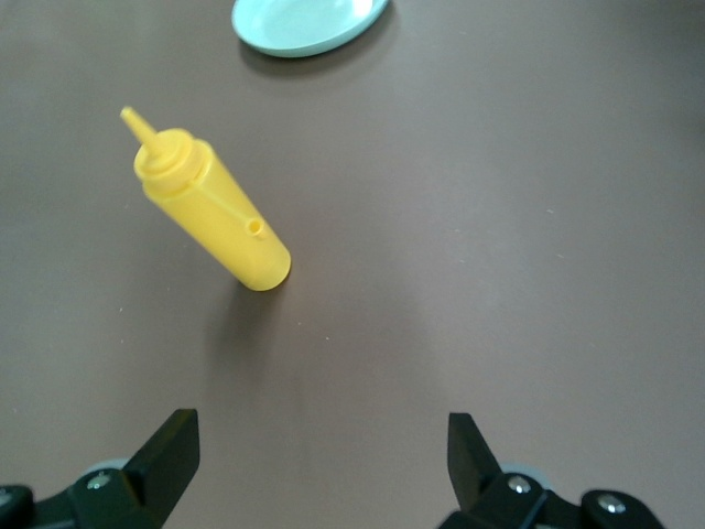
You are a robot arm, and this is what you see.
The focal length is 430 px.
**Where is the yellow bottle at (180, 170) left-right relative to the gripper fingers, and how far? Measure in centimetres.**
left 8.6

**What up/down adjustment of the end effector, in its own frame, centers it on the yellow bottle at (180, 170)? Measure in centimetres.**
up 10.4

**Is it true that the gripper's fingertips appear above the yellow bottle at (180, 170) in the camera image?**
no

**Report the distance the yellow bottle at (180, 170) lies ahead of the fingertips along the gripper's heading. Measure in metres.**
0.087

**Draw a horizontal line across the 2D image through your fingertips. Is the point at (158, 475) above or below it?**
below

